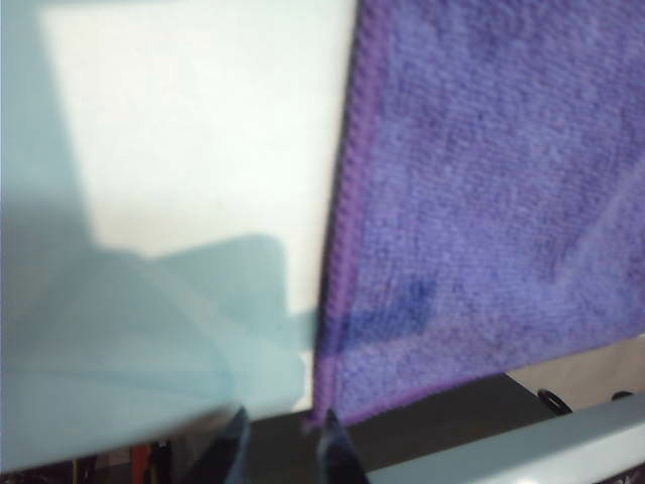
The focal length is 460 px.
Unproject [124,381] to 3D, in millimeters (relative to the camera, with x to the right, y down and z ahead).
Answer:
(-40, 27, 89)

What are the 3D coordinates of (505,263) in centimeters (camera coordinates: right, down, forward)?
(4.7, 0.5, 12.3)

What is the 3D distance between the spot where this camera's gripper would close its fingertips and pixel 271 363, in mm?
15

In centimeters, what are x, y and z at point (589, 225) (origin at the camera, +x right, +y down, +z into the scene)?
(7.5, -0.5, 13.3)

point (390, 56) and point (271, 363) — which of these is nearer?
point (390, 56)

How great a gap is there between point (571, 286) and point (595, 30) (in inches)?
2.89

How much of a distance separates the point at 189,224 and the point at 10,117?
30 mm

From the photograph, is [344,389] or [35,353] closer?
[35,353]

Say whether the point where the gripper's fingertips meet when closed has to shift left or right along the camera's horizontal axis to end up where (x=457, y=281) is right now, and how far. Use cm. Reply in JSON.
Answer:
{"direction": "right", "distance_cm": 4.1}

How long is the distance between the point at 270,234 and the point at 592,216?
97mm

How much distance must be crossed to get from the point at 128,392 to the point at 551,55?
11.3 centimetres

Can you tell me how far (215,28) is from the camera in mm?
70

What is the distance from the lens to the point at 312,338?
0.107 metres

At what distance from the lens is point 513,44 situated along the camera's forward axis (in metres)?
0.095

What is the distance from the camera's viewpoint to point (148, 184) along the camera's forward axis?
2.95 inches

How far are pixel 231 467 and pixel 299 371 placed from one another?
3.3 centimetres

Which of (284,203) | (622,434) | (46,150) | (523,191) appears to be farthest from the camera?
(622,434)

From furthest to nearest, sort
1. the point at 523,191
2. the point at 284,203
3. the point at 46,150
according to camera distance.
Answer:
the point at 523,191
the point at 284,203
the point at 46,150

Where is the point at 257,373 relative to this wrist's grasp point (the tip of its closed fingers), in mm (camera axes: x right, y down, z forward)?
(-7, -9, 8)

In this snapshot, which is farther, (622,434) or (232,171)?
(622,434)

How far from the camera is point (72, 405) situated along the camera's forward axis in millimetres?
86

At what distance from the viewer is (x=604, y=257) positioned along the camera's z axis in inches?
5.67

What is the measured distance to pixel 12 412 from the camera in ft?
0.267

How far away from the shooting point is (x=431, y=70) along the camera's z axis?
0.290 ft

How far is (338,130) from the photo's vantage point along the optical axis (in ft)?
0.283

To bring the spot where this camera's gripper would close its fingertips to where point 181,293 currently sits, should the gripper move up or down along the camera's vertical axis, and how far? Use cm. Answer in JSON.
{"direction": "up", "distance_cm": 2.8}

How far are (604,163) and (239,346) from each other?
4.21 inches
